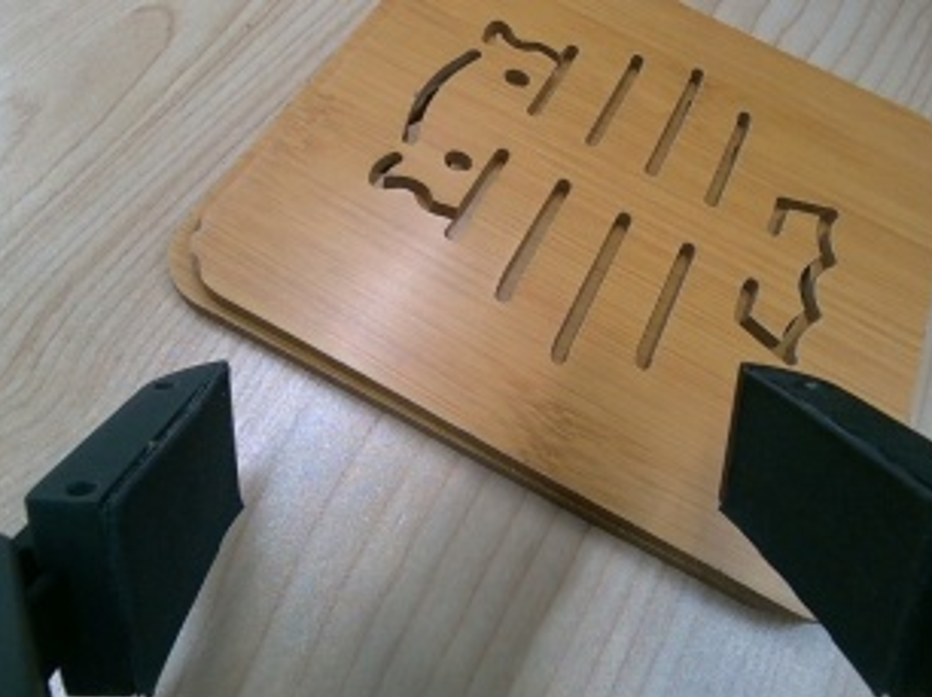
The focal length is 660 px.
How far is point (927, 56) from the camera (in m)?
0.193
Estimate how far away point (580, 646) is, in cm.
11.2
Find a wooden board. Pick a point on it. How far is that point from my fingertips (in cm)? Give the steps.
Where the fingertips would meet: pixel (480, 409), depth ≈ 11.4 cm
Wooden board: pixel (568, 205), depth ≈ 14.1 cm
Ahead = object depth - fingertip depth = 14.1 - 11.4 = 2.7 cm
Right of the fingertips ≈ 2.1 cm
Down from the fingertips ≈ -4.2 cm
Total distance = √(ahead² + right² + down²) = √(2.7² + 2.1² + (-4.2)²) = 5.4 cm
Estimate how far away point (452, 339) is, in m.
0.125
